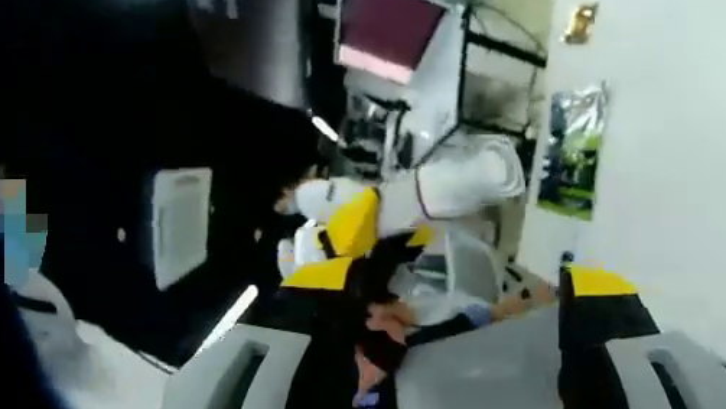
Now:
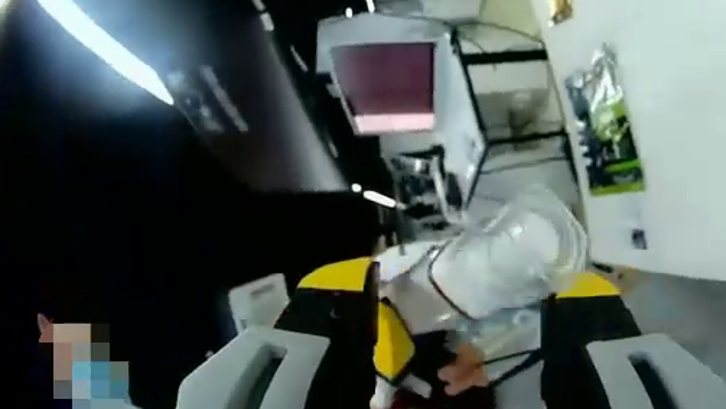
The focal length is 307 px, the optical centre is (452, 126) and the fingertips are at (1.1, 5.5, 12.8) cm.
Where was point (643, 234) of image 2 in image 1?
[572, 258]
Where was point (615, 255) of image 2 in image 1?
[540, 267]
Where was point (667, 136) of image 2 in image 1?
[629, 182]
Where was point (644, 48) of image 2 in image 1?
[640, 101]
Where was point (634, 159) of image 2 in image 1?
[589, 191]
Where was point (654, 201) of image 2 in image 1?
[595, 233]
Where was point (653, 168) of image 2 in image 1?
[604, 205]
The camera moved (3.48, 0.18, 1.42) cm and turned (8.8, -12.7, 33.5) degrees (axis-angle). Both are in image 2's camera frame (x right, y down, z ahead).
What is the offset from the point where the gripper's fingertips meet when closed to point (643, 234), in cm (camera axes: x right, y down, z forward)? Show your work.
In image 1: (572, 258)
Lens distortion: too large to triangulate
Estimated depth ≈ 24.9 cm
Right of the camera ≈ 19.0 cm
Down from the camera ≈ 10.8 cm
From the fingertips = (right, down, depth) - fingertips = (19.0, 10.8, 24.9) - (1.1, 5.5, 12.8) = (17.9, 5.3, 12.1) cm
Between the fingers? no
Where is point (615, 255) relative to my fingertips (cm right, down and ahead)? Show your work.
In image 1: (540, 267)
Lens distortion: too large to triangulate
Estimated depth ≈ 29.8 cm
Right of the camera ≈ 19.0 cm
Down from the camera ≈ 15.0 cm
From the fingertips = (right, down, depth) - fingertips = (19.0, 15.0, 29.8) - (1.1, 5.5, 12.8) = (17.9, 9.5, 17.0) cm
Between the fingers? no
